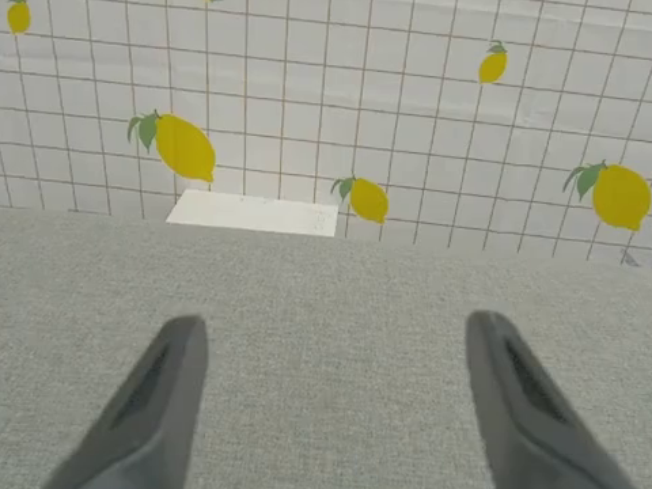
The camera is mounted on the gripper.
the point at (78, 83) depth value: 0.89 m
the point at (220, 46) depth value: 0.86 m
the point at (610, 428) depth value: 0.27 m
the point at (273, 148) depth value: 0.92 m
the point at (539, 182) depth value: 0.91 m
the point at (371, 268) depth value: 0.38 m
